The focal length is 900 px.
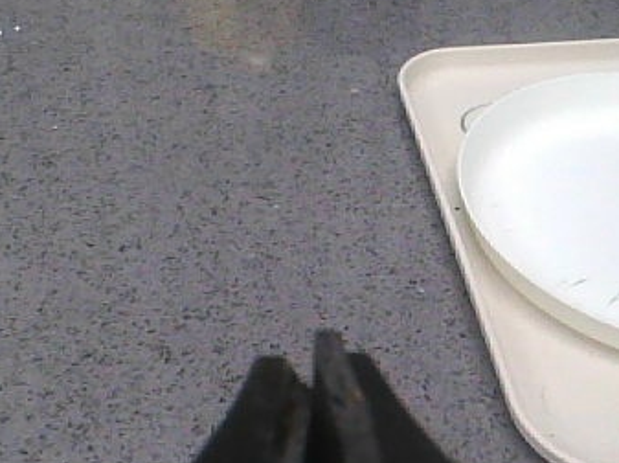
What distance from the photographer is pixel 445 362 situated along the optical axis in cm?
33.7

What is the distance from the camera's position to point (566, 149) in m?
0.43

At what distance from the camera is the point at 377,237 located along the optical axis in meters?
0.39

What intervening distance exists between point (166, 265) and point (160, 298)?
0.062 ft

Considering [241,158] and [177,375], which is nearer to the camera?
[177,375]

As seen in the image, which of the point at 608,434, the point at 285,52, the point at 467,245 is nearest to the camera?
the point at 608,434

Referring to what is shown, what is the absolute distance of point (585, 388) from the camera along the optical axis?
328 mm

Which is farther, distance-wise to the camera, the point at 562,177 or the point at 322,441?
the point at 562,177

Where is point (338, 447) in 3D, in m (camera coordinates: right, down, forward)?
(0.003, 0.023, 0.096)

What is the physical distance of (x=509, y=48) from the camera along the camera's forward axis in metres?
0.49

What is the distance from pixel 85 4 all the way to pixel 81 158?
155mm

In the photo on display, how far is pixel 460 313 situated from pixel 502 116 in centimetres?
12.1

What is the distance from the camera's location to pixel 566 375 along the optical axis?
0.33 m

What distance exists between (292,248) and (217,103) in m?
0.12

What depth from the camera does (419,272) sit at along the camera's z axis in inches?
14.66

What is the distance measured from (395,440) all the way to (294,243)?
0.29 metres

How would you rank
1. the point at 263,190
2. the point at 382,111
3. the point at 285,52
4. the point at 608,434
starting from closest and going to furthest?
the point at 608,434
the point at 263,190
the point at 382,111
the point at 285,52

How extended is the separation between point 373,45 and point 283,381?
1.387 feet

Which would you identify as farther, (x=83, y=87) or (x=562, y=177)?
(x=83, y=87)

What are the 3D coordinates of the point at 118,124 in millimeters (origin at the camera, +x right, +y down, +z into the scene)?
(-95, -54, 448)

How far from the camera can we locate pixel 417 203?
0.41 m

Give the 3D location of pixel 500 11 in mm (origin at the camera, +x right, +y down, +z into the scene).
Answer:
(115, -133, 543)

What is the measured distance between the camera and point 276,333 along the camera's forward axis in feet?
1.14
